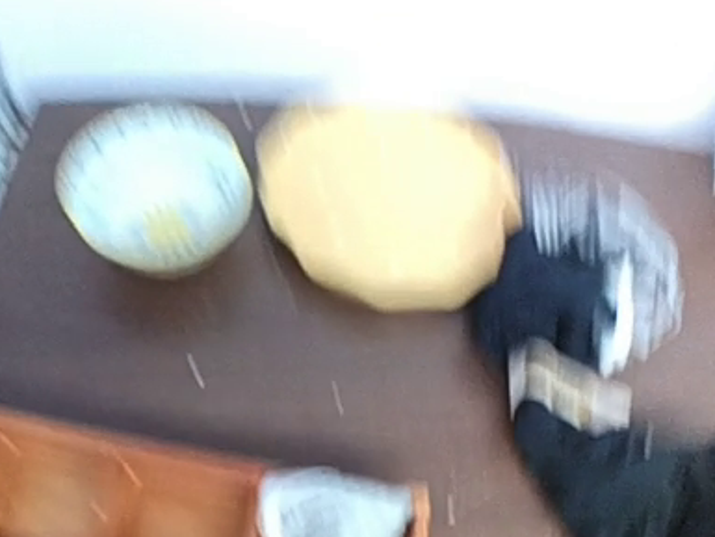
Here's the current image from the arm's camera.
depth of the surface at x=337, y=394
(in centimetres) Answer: 39.4 cm from the camera.
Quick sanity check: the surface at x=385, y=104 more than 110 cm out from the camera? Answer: no
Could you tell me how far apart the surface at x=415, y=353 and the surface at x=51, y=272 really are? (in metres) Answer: 0.268 m or so.
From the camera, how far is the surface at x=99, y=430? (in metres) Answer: Its depth is about 0.359 m.
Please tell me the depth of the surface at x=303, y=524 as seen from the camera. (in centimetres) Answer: Around 29.3 cm.
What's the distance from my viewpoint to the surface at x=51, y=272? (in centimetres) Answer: Estimated at 41.7 cm.
